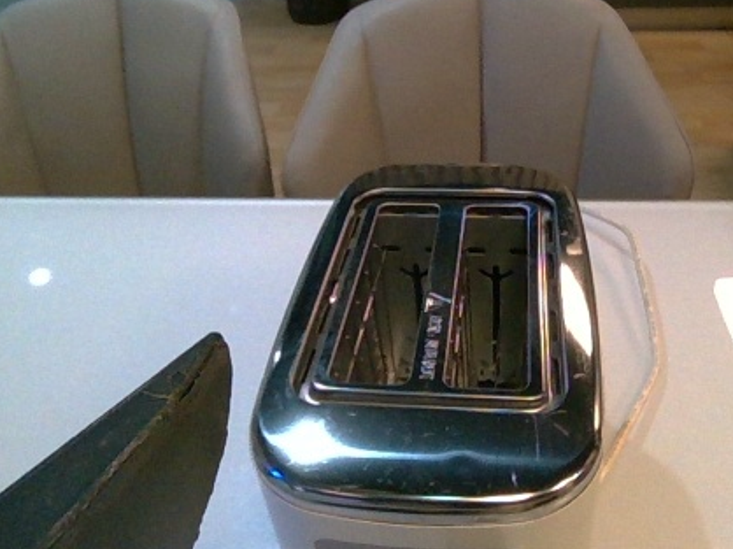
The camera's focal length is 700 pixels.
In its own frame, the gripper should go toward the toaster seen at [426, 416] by 2.2 cm to the left and 15.3 cm down.
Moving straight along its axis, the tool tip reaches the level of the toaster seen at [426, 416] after 13.3 cm.
